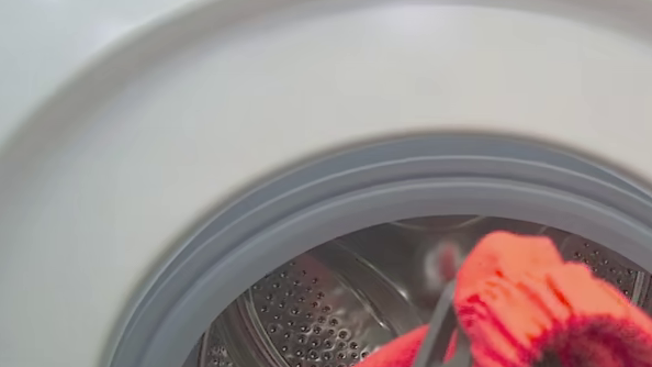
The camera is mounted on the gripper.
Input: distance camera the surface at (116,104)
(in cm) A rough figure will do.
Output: 22 cm.
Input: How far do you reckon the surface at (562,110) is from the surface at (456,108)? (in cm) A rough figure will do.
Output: 4 cm.
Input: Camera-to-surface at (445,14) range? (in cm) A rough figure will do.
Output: 20 cm.
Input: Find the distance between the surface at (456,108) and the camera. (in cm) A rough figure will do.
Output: 20 cm.
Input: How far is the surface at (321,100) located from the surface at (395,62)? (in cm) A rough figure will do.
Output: 3 cm.
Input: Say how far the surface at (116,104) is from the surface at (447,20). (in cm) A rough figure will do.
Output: 12 cm.
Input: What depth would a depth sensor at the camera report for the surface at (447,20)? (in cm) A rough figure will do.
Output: 20 cm.
